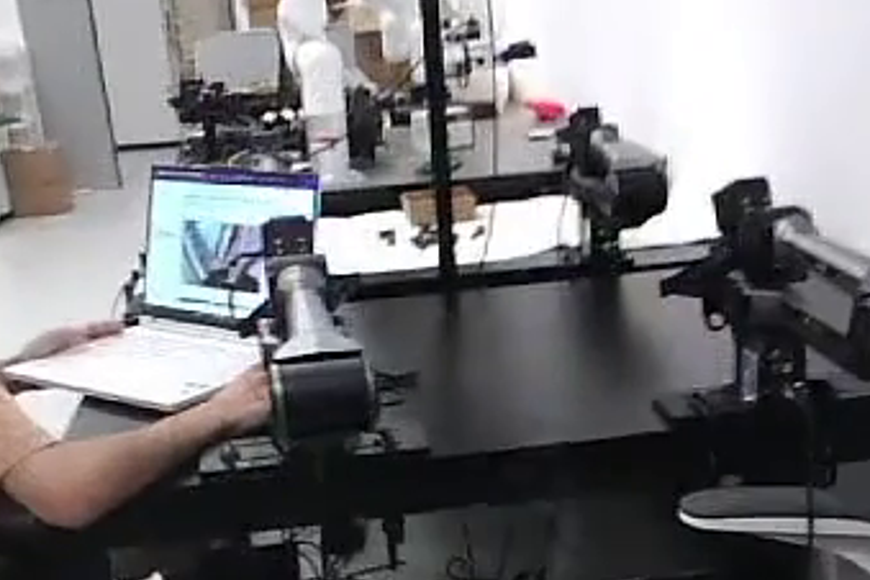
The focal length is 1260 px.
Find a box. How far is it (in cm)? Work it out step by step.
Location: (39, 178)
Endpoints: (8, 187), (68, 174)
Apparent size = sqrt((68 - 8)^2 + (187 - 174)^2) = 61 px
Actual size ≈ 30.3 cm
Distance from the camera = focal length * actual size / apparent size = 1260 * 30.3 / 61 = 625.9 cm
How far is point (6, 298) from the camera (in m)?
4.948
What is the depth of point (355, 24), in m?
3.078
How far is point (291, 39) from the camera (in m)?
2.939
